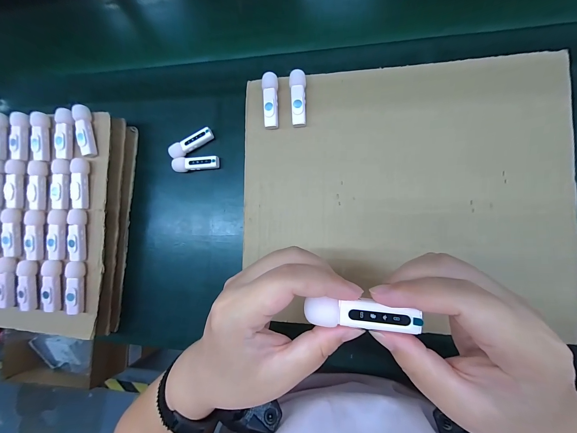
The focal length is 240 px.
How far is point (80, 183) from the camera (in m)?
0.304
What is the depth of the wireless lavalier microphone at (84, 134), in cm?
31.4
